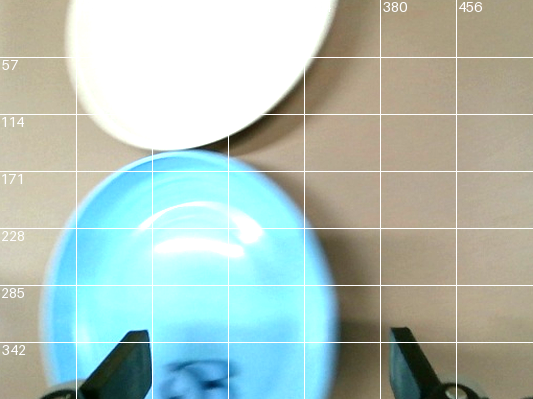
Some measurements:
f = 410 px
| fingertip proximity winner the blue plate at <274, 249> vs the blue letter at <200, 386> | the blue plate |
